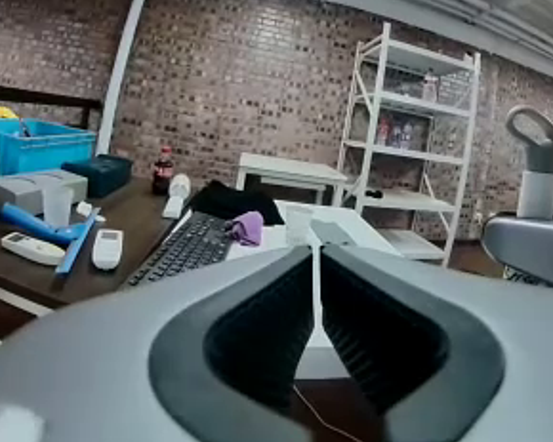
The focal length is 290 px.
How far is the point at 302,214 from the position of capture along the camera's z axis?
29.80 inches

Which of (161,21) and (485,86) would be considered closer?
(161,21)

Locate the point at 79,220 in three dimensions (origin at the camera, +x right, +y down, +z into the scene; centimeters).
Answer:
(-46.4, 2.5, 64.8)

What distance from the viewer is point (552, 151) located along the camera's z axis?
0.394 ft

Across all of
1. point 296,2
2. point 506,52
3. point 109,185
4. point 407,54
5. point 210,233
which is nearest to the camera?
point 210,233

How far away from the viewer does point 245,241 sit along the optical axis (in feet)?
2.388

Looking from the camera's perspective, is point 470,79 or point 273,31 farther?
point 470,79

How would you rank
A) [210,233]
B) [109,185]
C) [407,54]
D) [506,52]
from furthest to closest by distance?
[506,52] > [407,54] > [109,185] > [210,233]

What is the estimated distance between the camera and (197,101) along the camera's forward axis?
91.68 inches

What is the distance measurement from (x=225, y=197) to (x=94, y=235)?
478 mm

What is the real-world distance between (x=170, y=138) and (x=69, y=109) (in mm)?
988

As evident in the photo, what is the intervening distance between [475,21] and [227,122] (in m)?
2.877

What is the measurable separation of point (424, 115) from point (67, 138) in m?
2.883

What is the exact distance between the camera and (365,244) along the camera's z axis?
81.9cm

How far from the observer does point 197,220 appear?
0.747 meters

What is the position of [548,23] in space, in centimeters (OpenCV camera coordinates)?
(357.6, -223.6, 213.6)

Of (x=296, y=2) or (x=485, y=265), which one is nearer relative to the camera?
(x=296, y=2)

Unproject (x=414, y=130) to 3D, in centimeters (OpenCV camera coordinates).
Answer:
(139.4, -84.5, 258.5)

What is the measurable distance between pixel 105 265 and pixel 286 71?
2351 mm

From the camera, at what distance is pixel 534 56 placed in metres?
2.470

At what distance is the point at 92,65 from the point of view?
7.014 feet

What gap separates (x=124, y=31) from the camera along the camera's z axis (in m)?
1.949

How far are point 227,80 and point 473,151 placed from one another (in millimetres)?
2796
